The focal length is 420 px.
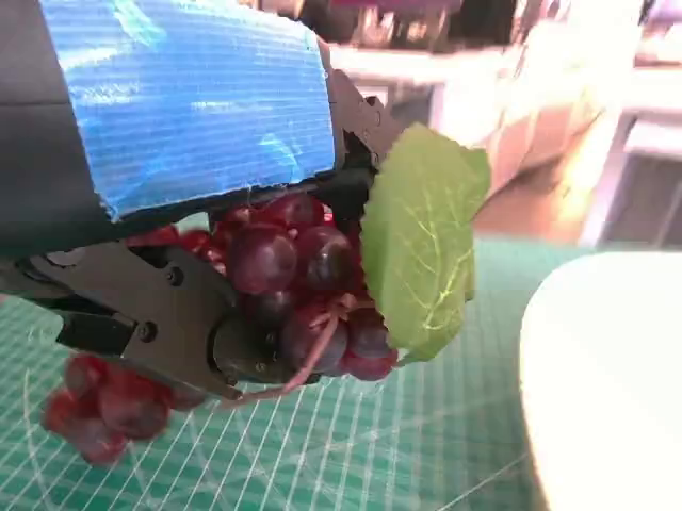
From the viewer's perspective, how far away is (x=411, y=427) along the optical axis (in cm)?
19.1

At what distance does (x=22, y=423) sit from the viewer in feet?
0.618

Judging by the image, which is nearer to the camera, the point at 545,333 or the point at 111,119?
the point at 111,119

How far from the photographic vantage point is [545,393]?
0.461 ft

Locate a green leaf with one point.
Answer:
[420,240]

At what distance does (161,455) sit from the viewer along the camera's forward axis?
17.6 centimetres

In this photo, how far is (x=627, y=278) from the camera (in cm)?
20.7

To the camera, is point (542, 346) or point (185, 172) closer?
point (185, 172)

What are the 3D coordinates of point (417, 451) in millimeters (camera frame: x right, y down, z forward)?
(34, 84, 180)

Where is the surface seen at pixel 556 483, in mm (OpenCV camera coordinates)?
(57, 59, 109)

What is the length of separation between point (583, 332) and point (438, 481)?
99 mm

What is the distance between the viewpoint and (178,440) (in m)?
0.183

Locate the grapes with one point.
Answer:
[303,292]

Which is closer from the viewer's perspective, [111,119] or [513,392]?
[111,119]

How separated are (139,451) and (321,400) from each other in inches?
3.25

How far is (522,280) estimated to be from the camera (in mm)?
305

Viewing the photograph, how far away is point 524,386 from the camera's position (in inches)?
5.44

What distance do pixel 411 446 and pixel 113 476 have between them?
0.408 ft
